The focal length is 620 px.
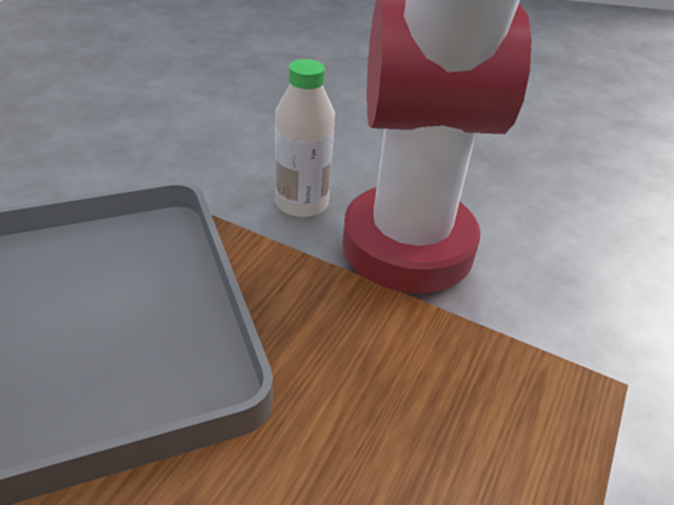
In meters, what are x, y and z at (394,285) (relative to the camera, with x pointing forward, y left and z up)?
(0.513, -0.048, -0.028)

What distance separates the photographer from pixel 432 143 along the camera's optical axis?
0.450 meters

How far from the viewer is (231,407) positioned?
1.283 feet

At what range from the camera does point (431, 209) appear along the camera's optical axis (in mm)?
490

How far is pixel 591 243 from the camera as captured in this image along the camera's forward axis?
588mm

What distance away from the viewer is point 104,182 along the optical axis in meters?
0.610

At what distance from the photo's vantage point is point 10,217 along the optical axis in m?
0.527

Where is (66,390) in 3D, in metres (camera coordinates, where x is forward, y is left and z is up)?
(0.421, 0.184, -0.095)

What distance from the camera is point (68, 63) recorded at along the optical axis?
2.626 ft

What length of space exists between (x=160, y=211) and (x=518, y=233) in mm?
340

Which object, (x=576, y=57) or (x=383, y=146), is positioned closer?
(x=383, y=146)

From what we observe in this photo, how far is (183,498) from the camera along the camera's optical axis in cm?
37.3

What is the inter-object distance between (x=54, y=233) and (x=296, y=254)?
0.214m

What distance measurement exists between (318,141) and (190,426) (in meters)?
0.270

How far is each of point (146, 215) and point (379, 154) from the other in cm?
26.1

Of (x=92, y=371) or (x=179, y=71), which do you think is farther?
(x=179, y=71)

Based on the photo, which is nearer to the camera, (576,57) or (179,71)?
(179,71)

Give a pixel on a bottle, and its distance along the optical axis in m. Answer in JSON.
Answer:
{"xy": [303, 141], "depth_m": 0.536}
